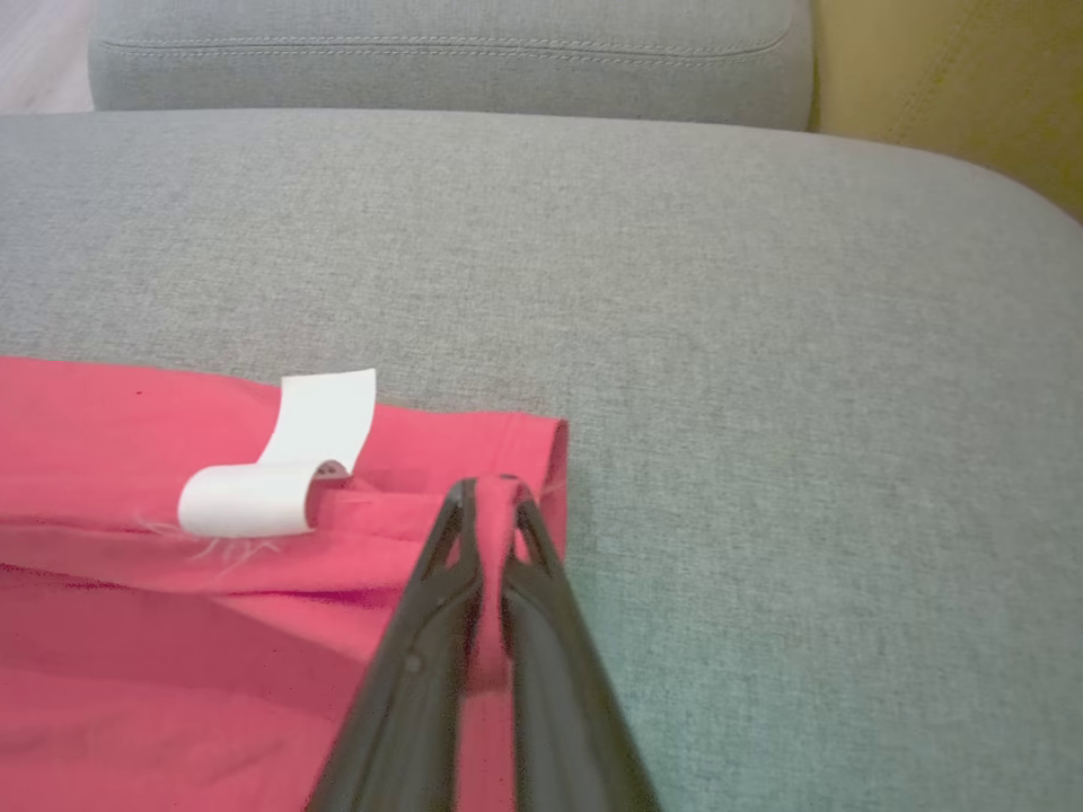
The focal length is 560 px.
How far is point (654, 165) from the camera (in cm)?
25.3
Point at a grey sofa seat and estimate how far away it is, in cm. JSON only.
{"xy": [684, 60], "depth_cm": 35.1}
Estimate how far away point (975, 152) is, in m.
0.326
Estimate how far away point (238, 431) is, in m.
0.173
